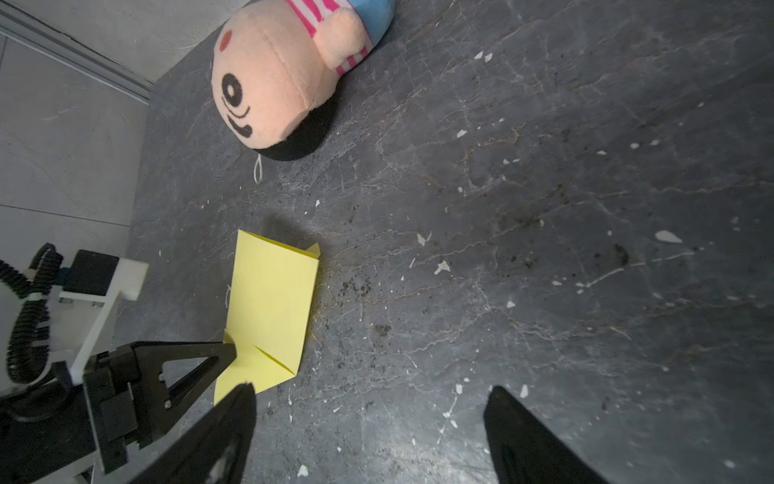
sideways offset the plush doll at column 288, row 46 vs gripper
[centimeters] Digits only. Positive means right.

-5.5

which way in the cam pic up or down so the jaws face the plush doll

up

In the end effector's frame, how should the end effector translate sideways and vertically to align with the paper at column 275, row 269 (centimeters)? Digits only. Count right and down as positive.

[-8.6, 4.7]

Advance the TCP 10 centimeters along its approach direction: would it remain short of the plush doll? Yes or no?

yes

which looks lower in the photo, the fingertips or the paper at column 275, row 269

the fingertips

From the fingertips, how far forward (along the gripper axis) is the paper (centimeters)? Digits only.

15.5

